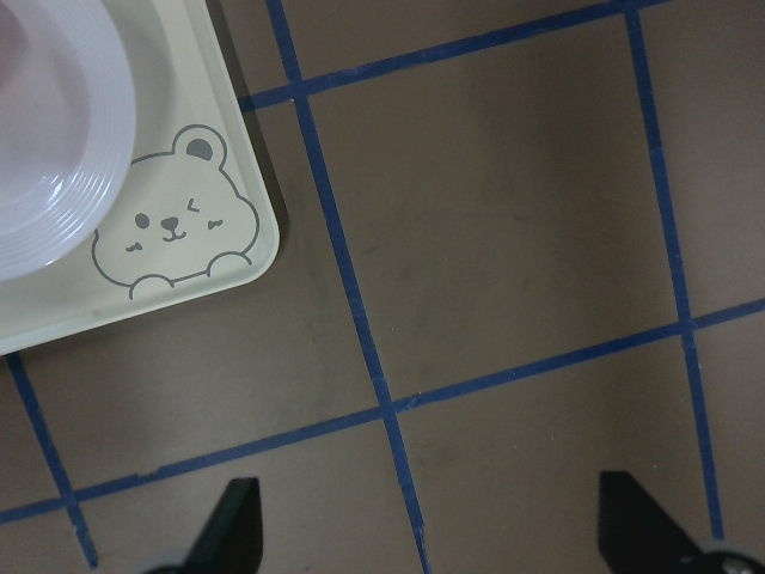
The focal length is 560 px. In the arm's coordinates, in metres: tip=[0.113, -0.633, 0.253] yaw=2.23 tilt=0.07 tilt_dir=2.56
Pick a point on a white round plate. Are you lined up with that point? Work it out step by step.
White round plate: pixel (67, 101)
Spot straight below the gripper: (379, 336)
Offset right in the picture ≈ -0.200 m
Offset up in the picture ≈ 0.166 m
Picture right, in the arm's axes = (cos(yaw), sin(yaw)) = (cos(2.23), sin(2.23)) = (-0.612, 0.790)
Picture up, in the arm's axes = (-sin(yaw), cos(yaw)) = (-0.790, -0.612)
Move = offset right × picture right + offset up × picture up = -0.200 × (-0.612, 0.790) + 0.166 × (-0.790, -0.612) = (-0.009, -0.260) m
Target = tip + move = (0.113, -0.633) + (-0.009, -0.260) = (0.104, -0.893) m
Distance to move = √((-0.009)² + (-0.260)²) = 0.260 m
Lined up (within 0.02 m)? 0.260 ≥ 0.02, so no
